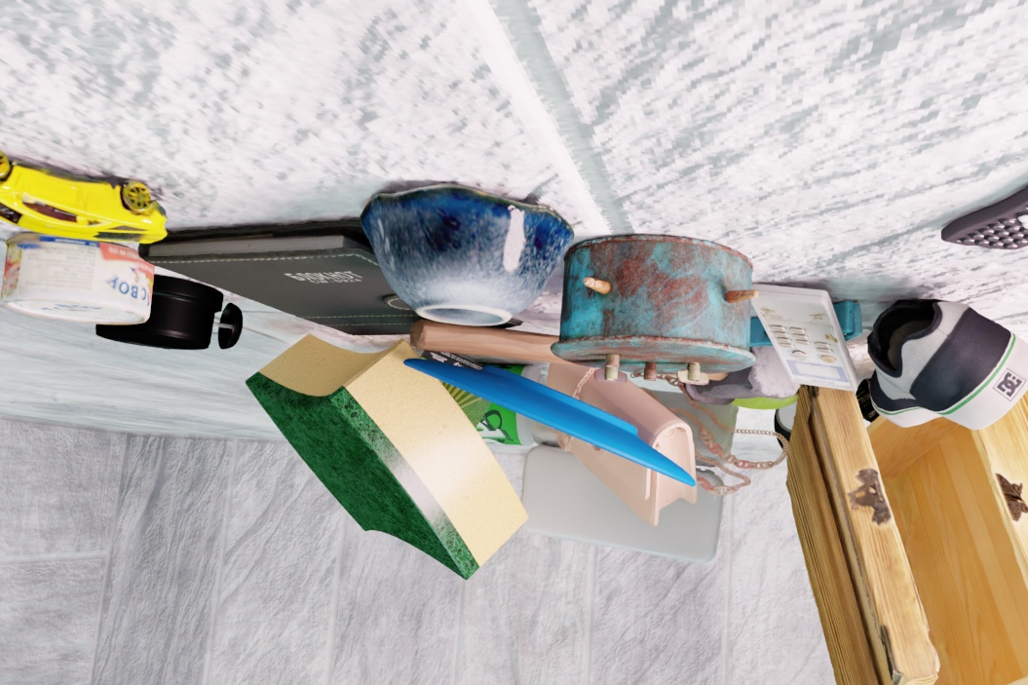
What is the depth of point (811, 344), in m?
0.612
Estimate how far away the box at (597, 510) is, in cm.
89.9
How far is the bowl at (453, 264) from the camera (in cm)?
46.8
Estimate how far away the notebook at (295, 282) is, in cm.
60.1
